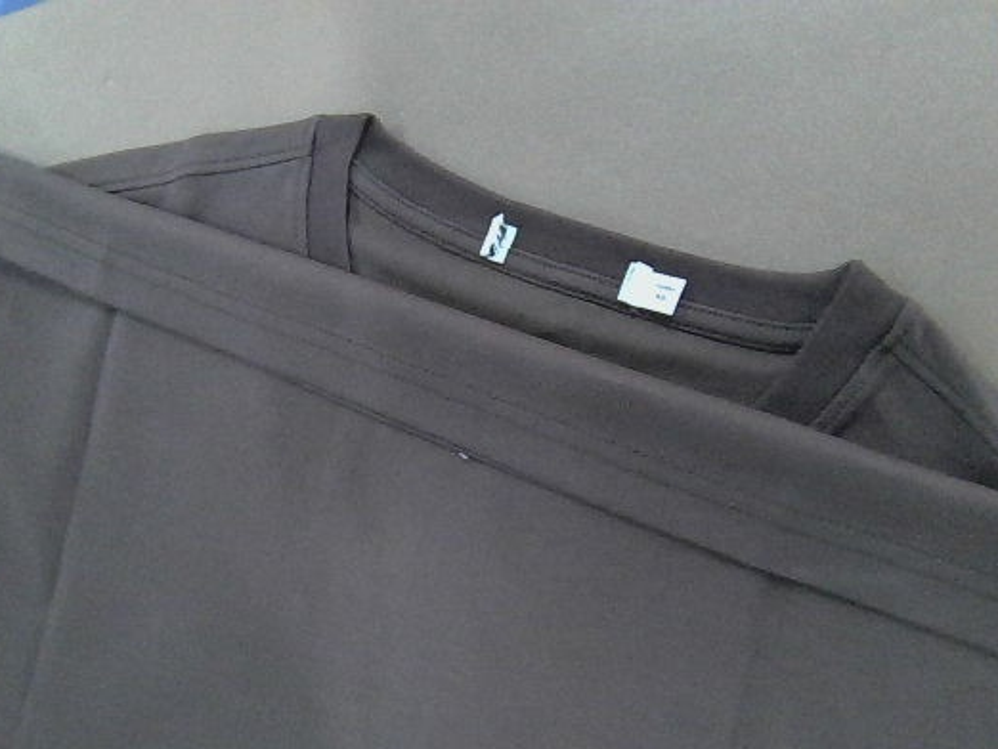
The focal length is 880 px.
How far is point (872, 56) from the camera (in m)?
0.262
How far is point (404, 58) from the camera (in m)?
0.307
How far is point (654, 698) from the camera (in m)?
0.289
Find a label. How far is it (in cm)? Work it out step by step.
Pixel: (652, 291)
Opposite edges: (623, 278), (678, 300)
Size in pixels = sqrt((678 - 623)^2 + (300 - 278)^2) = 59 px
Physical size: about 1.8 cm
Depth = focal length * physical size / size in pixels = 880 * 1.8 / 59 = 26.8 cm
